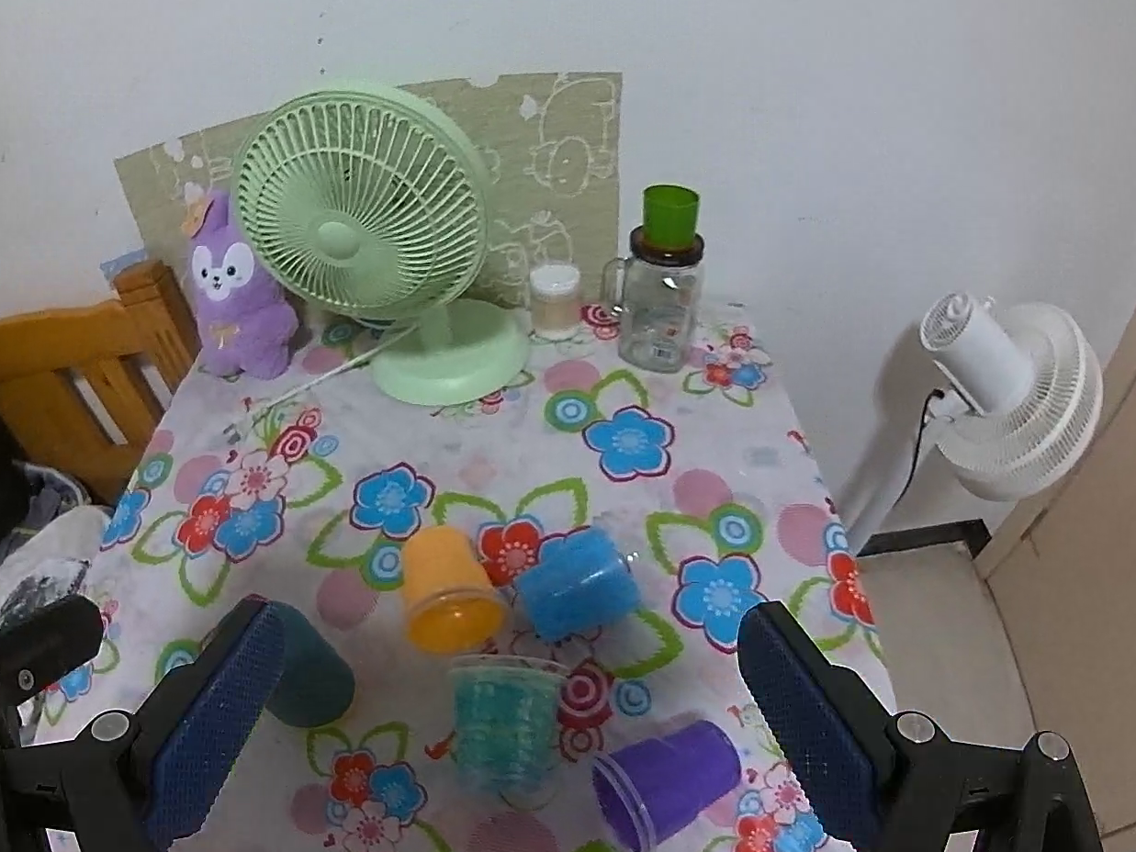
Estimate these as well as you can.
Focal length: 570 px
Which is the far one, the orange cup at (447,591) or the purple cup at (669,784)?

orange cup

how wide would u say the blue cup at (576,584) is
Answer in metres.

0.074

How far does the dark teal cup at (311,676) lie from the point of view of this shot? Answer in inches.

12.4

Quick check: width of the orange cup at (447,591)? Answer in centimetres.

6.2

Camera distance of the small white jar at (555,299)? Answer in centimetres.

59.1

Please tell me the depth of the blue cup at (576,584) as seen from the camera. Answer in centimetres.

35.9

